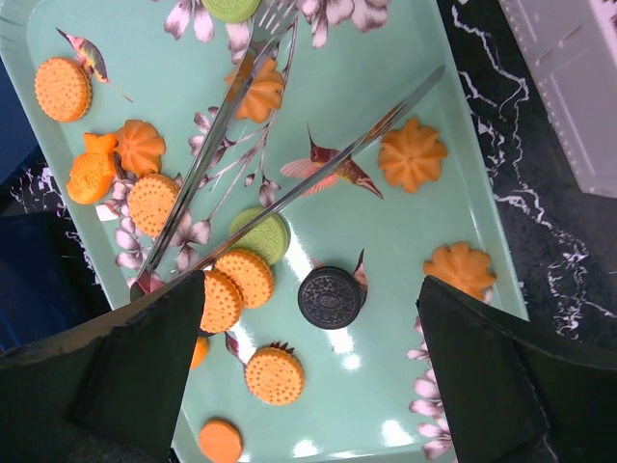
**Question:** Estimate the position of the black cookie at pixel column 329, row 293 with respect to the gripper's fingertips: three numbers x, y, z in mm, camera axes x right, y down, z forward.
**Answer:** (14, 21, 116)

